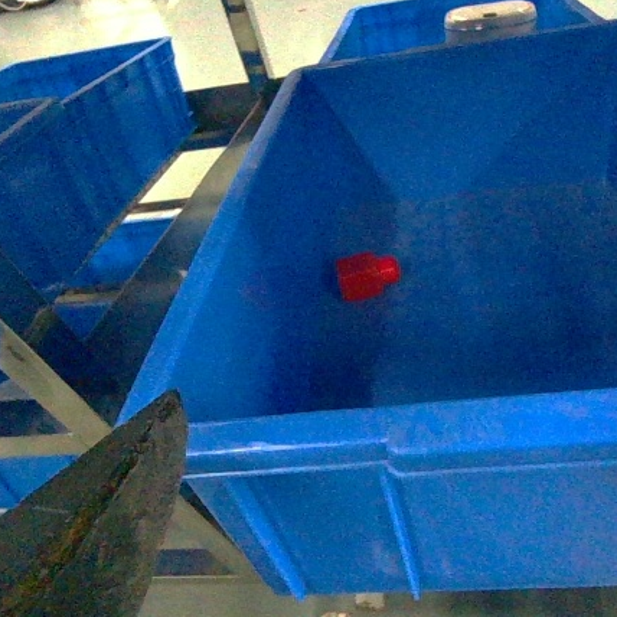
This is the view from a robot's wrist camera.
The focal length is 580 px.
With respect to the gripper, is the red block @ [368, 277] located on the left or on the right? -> Left.
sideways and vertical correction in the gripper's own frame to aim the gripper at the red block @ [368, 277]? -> Left by 22 millimetres; down by 202 millimetres.
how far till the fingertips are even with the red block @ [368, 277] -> About 401 millimetres.
